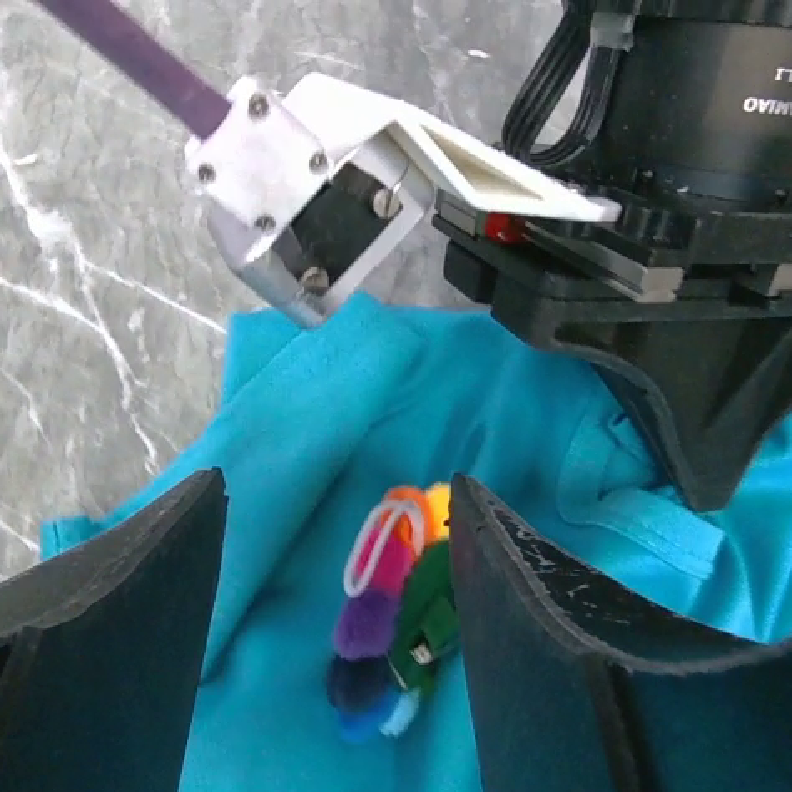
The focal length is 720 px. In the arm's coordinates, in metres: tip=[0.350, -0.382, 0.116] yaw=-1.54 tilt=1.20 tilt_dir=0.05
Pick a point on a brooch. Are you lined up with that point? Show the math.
Brooch: at (396, 610)
Where the gripper would land, going straight down: (357, 542)
Gap right in the picture ~ 0.012 m
Gap up in the picture ~ -0.023 m
Picture right, in the arm's axes = (cos(yaw), sin(yaw)) = (cos(-1.54), sin(-1.54)) = (0.031, -1.000)
Picture up, in the arm's axes = (-sin(yaw), cos(yaw)) = (1.000, 0.031)
Move = gap right * picture right + gap up * picture up = 0.012 * (0.031, -1.000) + (-0.023) * (1.000, 0.031) = (-0.023, -0.013) m
Target = tip + move = (0.350, -0.382) + (-0.023, -0.013) = (0.327, -0.395) m
Length of the move = sqrt((-0.023)**2 + (-0.013)**2) = 0.026 m
Lined up (within 0.02 m)? 0.026 >= 0.02, so no
